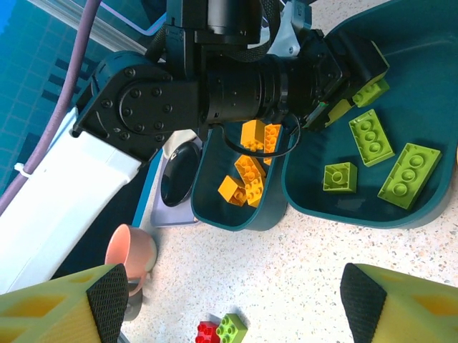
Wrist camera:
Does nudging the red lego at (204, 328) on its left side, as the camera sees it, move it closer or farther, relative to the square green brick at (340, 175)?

closer

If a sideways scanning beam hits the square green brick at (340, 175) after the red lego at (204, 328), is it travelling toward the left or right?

right

